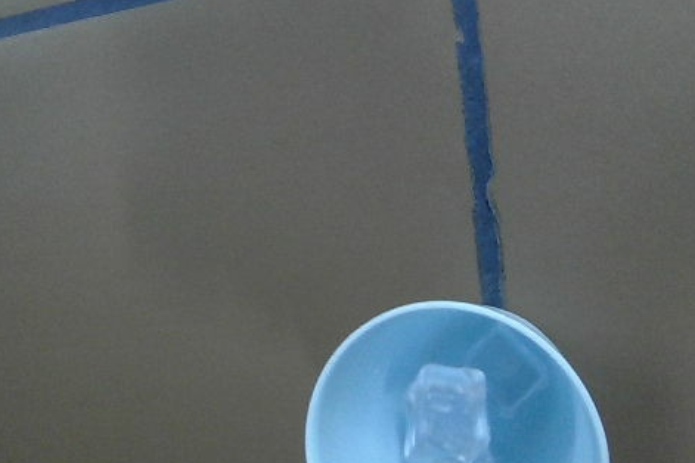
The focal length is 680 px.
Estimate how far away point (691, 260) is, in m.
0.232
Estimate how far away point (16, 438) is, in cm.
31.3
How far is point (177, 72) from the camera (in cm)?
29.6
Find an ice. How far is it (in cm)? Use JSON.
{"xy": [446, 398], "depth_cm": 24.1}
